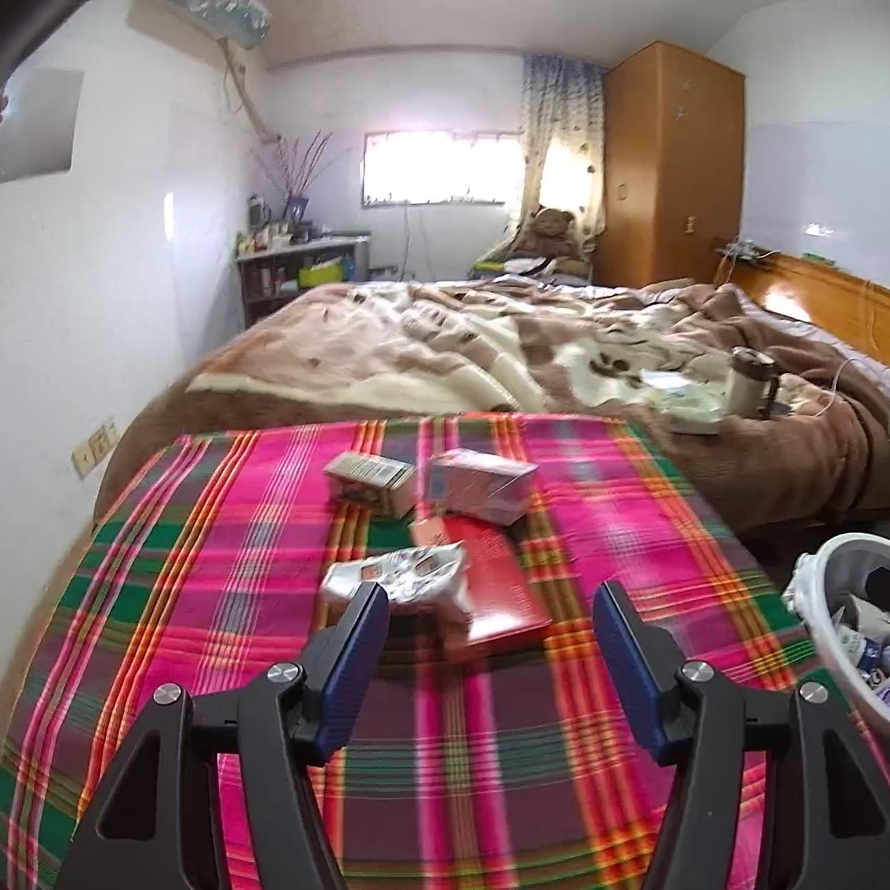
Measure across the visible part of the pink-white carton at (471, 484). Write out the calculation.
Real size ~ 7.6 cm
Opposite edges: (424, 474), (528, 498)
Size in pixels = sqrt((528 - 424)**2 + (498 - 474)**2) = 107 px
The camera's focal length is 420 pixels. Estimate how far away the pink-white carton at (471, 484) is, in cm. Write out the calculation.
Depth = focal length * real size / size in pixels = 420 * 7.6 / 107 = 29.8 cm
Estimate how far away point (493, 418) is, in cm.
44.5
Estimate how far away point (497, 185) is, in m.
2.17
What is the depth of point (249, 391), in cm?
54.6
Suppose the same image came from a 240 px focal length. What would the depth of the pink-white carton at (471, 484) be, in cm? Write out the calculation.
Depth = focal length * real size / size in pixels = 240 * 7.6 / 107 = 17.0 cm
